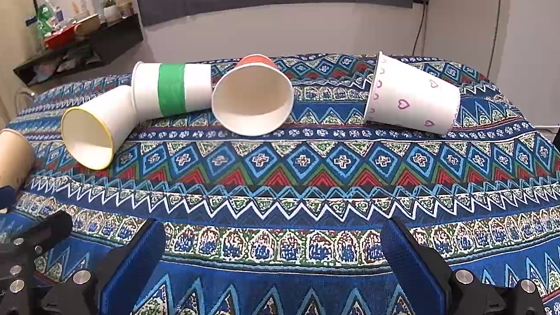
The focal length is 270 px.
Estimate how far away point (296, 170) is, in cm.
22.2
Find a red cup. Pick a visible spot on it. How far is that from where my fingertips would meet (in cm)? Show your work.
Where the fingertips would meet: pixel (271, 219), depth ≈ 12.9 cm
Red cup: pixel (253, 99), depth ≈ 26.3 cm
Ahead = object depth - fingertip depth = 26.3 - 12.9 = 13.4 cm
Right of the fingertips ≈ -1.7 cm
Down from the fingertips ≈ -8.3 cm
Distance = sqrt(ahead^2 + right^2 + down^2) = sqrt(13.4^2 + (-1.7)^2 + (-8.3)^2) = 15.9 cm
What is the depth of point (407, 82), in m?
0.216
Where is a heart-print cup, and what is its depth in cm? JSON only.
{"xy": [414, 101], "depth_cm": 21.6}
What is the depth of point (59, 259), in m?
0.155
